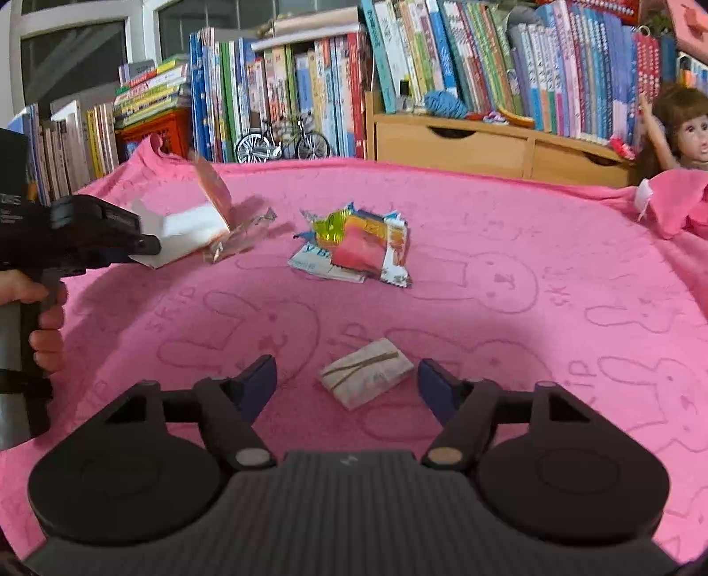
If the small folded paper packet @ (365, 377) and the model bicycle were lined up directly in front of the lens without changing how far each is from it, which would stay fully visible, the small folded paper packet @ (365, 377) or the model bicycle?
Answer:
the small folded paper packet
If the items were listed from top to bottom as they appear in the image, would the model bicycle come before the small folded paper packet @ (365, 377)?
Answer:
yes
